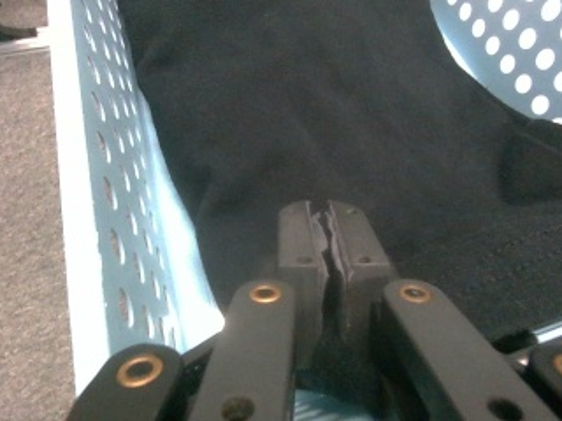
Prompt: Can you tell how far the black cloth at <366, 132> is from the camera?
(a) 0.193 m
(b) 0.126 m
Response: (a)

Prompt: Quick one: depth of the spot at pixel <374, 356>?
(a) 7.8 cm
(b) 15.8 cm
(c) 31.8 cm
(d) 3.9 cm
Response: (a)

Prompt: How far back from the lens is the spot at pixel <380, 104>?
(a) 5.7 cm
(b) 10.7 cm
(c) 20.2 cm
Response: (c)

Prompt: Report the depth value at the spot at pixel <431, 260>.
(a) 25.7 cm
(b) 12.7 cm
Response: (b)

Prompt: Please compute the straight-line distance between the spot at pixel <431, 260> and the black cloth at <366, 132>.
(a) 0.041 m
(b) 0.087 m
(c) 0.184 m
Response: (b)

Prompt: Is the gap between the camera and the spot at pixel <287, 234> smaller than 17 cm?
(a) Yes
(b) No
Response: (a)

